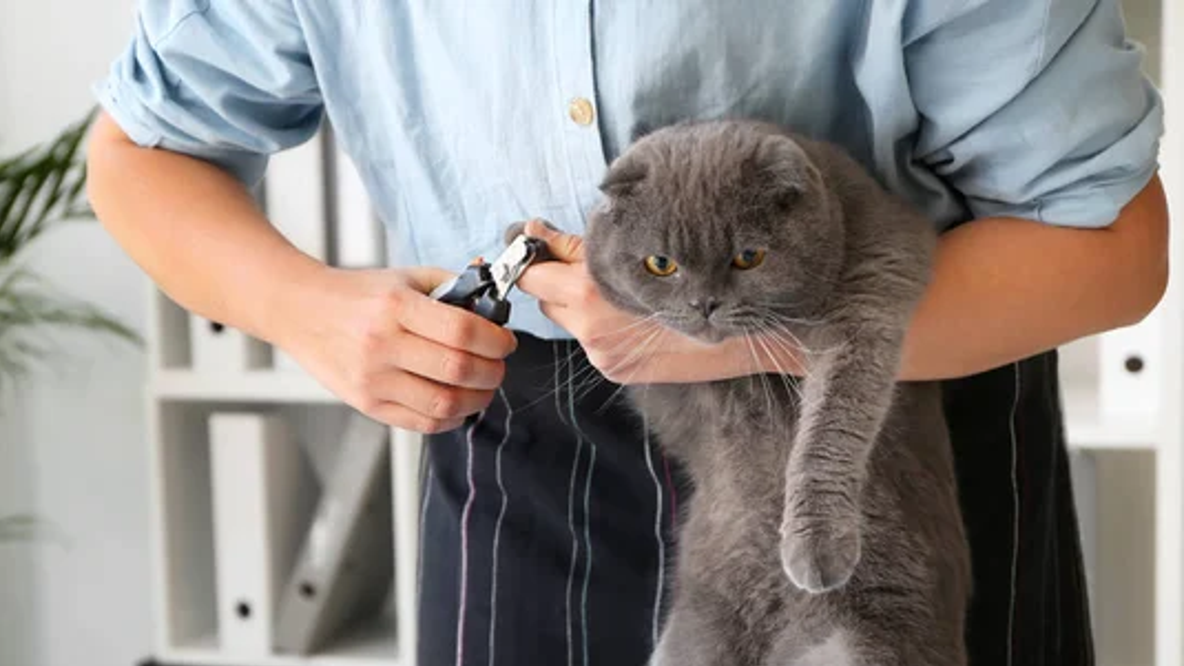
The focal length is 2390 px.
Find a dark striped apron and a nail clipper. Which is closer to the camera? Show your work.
Dark striped apron: at (611, 527), depth ~ 181.0 cm
Nail clipper: at (492, 279), depth ~ 160.4 cm
Comparison: 160.4 < 181.0
Answer: nail clipper
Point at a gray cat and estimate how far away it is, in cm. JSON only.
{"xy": [791, 492], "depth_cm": 157.3}
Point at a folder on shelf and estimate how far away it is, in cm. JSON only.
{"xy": [255, 523], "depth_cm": 271.7}
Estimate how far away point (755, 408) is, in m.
1.657
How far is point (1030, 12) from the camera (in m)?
1.530
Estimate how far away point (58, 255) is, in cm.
294.3
